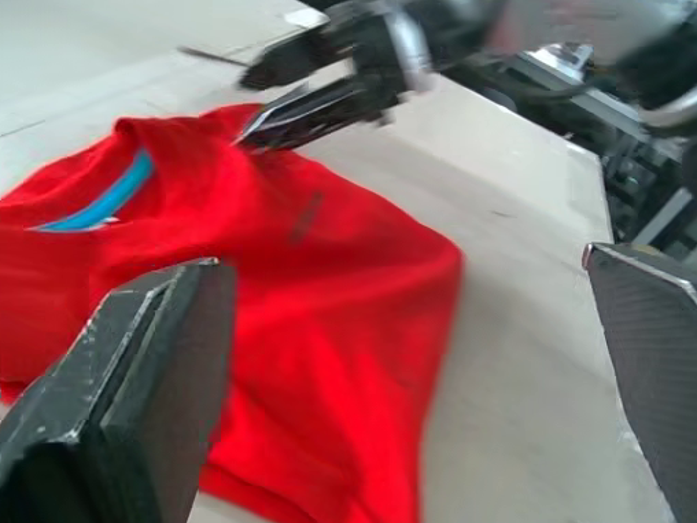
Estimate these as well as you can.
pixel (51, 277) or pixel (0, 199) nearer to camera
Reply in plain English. pixel (51, 277)
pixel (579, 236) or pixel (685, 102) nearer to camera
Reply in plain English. pixel (685, 102)
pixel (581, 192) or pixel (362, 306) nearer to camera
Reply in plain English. pixel (362, 306)
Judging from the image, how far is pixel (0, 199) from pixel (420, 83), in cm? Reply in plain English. About 19.9 centimeters, straight-line.
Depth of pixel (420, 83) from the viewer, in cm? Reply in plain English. The camera is 26.8 centimeters from pixel (420, 83).
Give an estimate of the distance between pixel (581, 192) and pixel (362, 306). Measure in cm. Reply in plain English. My estimate is 35.4 centimeters.
